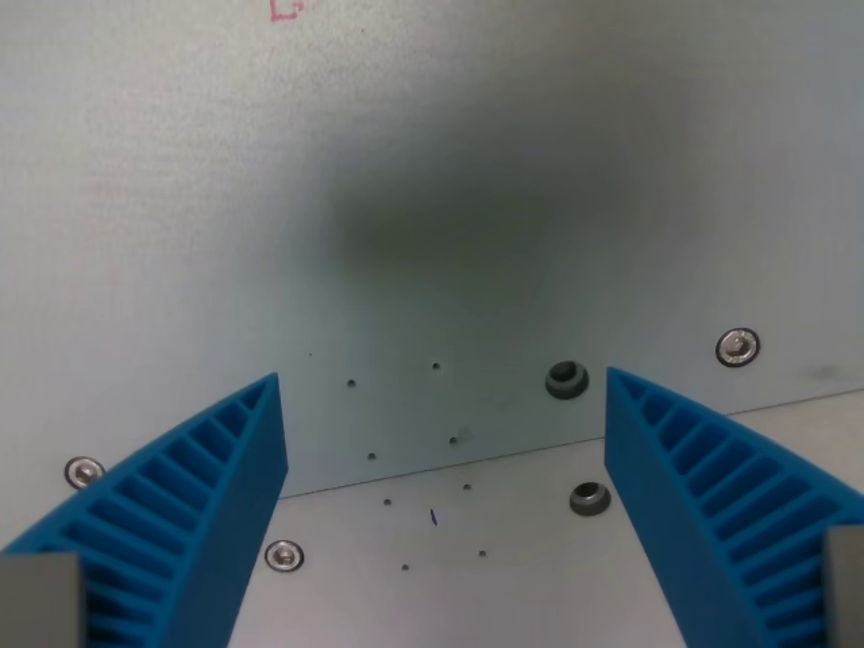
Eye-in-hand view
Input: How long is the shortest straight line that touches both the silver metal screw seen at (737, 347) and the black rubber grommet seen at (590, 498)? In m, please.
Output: 0.075
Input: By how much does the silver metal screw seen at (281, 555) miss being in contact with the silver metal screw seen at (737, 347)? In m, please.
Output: 0.203
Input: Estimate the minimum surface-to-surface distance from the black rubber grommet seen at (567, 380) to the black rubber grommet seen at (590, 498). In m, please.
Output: 0.044
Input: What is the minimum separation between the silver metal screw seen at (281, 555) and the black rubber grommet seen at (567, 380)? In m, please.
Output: 0.136
